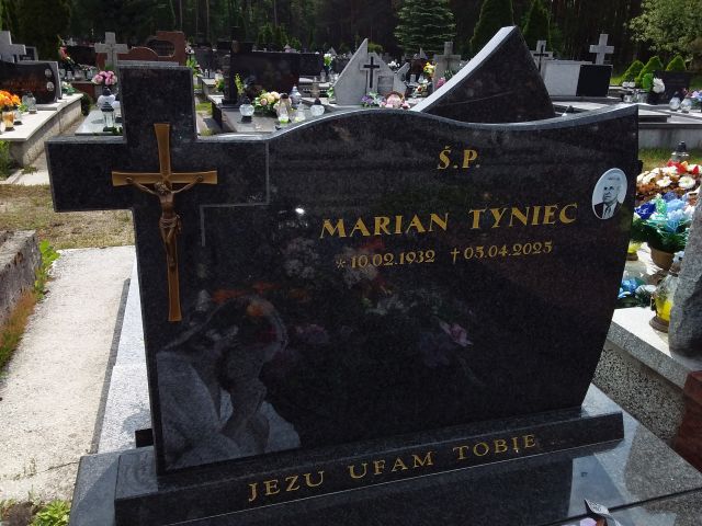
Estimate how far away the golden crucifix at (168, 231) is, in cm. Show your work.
Opposite edges: (155, 124), (179, 321)
Physical size ≈ 34.8 cm
Apparent size = √((179 − 155)² + (321 − 124)²) = 198 px
Focal length ≈ 570 px
Depth = focal length × physical size ÷ apparent size = 570 × 34.8 ÷ 198 = 100.2 cm
